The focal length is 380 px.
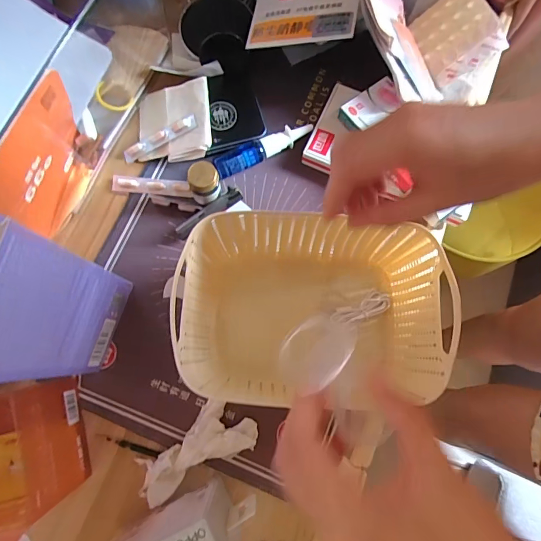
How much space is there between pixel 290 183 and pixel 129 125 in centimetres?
19.2

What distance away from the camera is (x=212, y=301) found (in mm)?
374

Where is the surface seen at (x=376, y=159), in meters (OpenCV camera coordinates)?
(0.061, -0.064, 0.219)

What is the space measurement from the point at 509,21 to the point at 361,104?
0.262 metres

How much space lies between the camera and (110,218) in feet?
1.335

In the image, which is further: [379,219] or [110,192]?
[110,192]

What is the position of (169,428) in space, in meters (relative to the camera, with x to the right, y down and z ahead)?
(-0.096, 0.149, 0.360)

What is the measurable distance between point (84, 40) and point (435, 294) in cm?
41.3

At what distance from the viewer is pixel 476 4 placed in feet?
1.369

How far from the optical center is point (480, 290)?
102.4cm

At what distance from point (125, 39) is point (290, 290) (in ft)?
1.115

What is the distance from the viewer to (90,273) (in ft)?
0.988

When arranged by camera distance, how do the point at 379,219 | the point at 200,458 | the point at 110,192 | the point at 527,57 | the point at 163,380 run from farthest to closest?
the point at 527,57, the point at 110,192, the point at 163,380, the point at 200,458, the point at 379,219

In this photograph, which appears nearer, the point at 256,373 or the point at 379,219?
the point at 379,219

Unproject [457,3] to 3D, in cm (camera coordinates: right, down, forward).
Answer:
(20.8, -29.6, 42.2)

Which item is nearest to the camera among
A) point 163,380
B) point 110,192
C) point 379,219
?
point 379,219

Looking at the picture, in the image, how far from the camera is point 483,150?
206 mm

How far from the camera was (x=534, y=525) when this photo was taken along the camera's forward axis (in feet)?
1.908

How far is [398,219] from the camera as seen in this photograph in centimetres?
24.3

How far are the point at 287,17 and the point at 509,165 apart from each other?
0.304m

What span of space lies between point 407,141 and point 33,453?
1.082 feet

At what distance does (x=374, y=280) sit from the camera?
0.388 metres

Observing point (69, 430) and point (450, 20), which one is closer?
point (69, 430)
